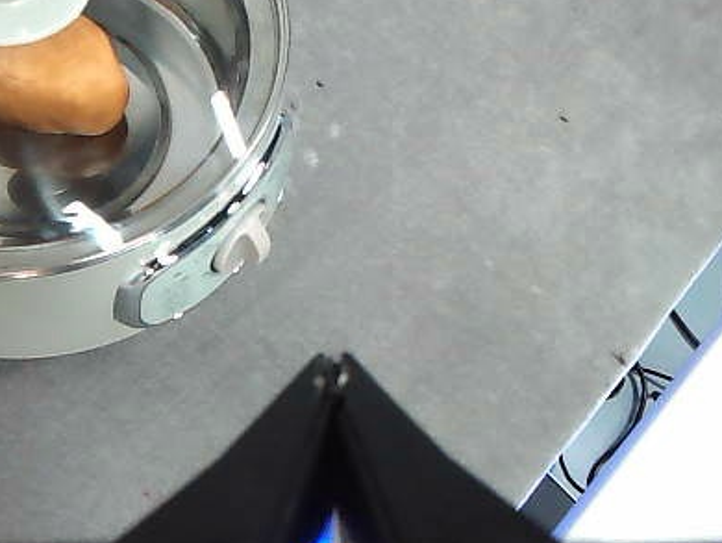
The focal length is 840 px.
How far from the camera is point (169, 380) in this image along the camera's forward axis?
1.482ft

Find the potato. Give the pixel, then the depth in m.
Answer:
[32,75], 0.378 m

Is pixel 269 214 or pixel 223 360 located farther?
pixel 223 360

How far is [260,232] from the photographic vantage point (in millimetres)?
388

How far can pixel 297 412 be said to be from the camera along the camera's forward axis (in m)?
0.109

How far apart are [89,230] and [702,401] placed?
1.215 feet

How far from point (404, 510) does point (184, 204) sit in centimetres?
27.6

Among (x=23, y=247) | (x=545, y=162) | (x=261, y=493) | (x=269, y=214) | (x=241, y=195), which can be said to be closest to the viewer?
(x=261, y=493)

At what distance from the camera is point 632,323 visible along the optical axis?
0.518 meters

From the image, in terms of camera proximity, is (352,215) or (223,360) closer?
(223,360)

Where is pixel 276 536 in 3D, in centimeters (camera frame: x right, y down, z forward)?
(-0.8, 2.5, 8.2)

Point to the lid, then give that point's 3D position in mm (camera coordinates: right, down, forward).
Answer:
(6,26), at (-137, -94, 316)

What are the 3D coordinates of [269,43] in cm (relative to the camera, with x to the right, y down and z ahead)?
(-4.3, -10.7, 38.7)

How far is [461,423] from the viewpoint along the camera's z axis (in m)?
0.478

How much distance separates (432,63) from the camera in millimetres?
553

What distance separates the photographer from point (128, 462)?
43.5 centimetres

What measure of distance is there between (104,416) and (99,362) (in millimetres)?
29

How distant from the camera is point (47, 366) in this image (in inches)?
17.36

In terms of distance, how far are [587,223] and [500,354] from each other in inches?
4.27
